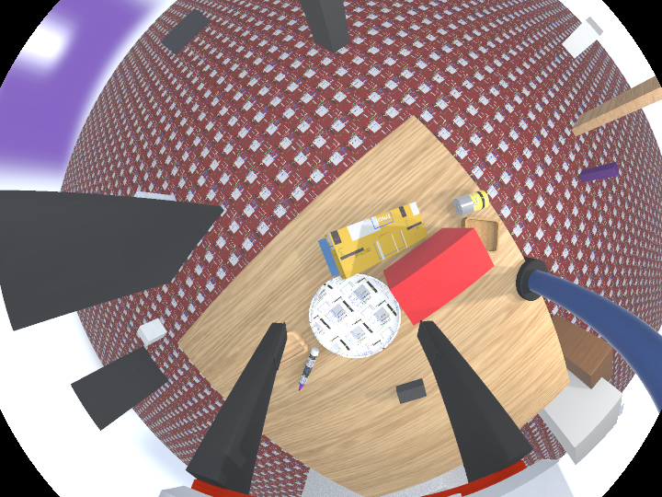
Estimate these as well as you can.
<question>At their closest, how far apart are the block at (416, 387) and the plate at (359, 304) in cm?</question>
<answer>11.3 cm.</answer>
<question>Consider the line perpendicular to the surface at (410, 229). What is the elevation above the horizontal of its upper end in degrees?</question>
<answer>55 deg.</answer>
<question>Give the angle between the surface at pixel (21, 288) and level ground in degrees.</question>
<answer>90 deg.</answer>
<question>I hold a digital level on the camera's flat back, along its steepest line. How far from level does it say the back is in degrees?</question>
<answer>10 deg.</answer>
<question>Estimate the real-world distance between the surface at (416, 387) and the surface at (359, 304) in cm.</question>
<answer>22.4 cm.</answer>
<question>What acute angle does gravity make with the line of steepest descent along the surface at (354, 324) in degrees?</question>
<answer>90 deg.</answer>
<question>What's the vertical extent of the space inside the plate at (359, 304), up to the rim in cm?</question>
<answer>1.7 cm.</answer>
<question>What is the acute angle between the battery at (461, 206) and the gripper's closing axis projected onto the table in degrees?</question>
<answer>18 deg.</answer>
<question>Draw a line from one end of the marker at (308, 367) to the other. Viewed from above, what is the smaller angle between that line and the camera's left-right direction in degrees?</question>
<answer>71 deg.</answer>
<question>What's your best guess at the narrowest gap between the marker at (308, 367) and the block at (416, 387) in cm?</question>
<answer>18.7 cm.</answer>
